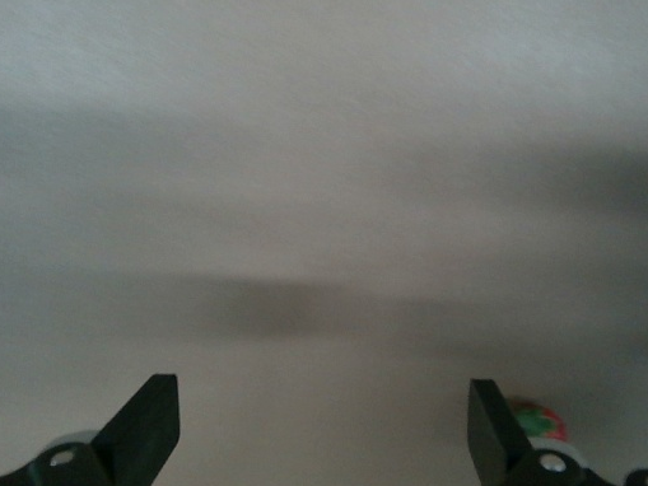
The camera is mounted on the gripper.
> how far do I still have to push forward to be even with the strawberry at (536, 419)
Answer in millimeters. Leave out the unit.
84
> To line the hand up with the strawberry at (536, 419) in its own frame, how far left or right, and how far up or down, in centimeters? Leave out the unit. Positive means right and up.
+10.3, -4.8
